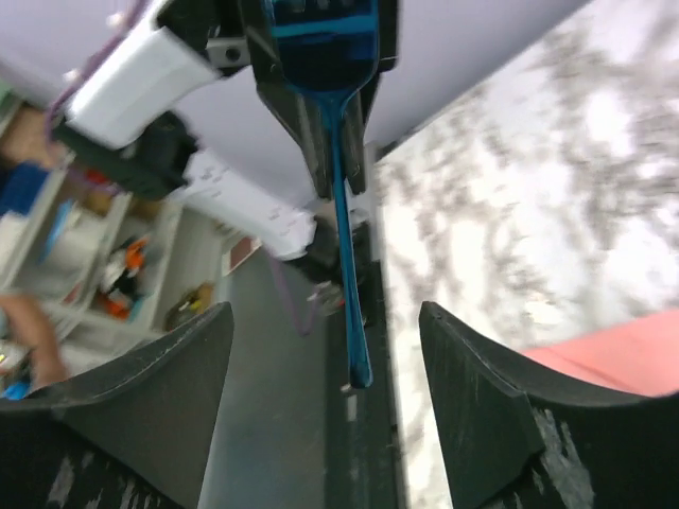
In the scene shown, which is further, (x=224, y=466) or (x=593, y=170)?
(x=224, y=466)

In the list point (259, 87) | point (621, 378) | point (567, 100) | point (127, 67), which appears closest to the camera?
point (259, 87)

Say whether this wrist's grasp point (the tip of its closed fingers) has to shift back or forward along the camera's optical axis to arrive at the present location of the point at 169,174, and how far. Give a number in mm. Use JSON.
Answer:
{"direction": "forward", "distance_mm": 293}

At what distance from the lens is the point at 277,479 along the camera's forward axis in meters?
0.659

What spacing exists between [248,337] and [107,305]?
5.136 ft

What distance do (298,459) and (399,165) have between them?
516 mm

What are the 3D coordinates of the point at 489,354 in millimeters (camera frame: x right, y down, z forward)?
(33, 22, 94)

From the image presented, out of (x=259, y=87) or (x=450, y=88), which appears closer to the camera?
(x=259, y=87)

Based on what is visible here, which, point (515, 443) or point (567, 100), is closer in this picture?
point (515, 443)

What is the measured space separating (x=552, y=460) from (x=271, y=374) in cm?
77.0

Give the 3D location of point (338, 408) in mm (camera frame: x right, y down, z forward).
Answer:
(-5, 227, 620)

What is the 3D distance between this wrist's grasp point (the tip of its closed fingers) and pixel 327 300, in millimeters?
597

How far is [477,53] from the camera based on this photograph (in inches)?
26.70

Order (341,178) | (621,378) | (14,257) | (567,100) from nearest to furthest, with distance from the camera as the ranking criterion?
1. (341,178)
2. (621,378)
3. (567,100)
4. (14,257)

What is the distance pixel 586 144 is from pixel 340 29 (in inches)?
18.90

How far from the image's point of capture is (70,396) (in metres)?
0.070

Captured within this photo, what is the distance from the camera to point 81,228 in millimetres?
2055

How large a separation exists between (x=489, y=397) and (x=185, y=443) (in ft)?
0.238

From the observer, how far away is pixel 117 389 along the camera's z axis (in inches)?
2.96

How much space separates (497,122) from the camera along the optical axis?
2.005 ft

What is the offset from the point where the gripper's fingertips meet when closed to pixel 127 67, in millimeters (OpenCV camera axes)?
(-155, -162, 161)

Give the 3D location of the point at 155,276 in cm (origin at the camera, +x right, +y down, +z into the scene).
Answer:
(-104.4, 10.9, 231.7)

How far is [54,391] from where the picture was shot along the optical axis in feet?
0.243

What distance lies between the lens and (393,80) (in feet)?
2.366

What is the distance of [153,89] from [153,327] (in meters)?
2.176

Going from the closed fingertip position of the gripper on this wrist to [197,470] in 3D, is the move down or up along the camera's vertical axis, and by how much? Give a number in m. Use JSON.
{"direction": "down", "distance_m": 0.037}

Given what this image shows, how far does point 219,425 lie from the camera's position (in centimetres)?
85.0
